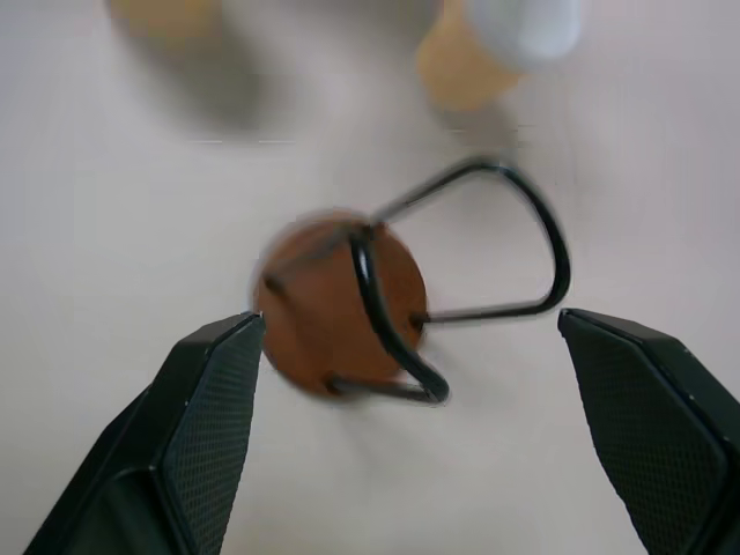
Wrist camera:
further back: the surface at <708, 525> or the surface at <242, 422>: The surface at <242, 422>.
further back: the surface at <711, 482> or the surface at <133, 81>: The surface at <133, 81>.
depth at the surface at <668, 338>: 7.7 cm.
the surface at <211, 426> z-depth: 7.1 cm.
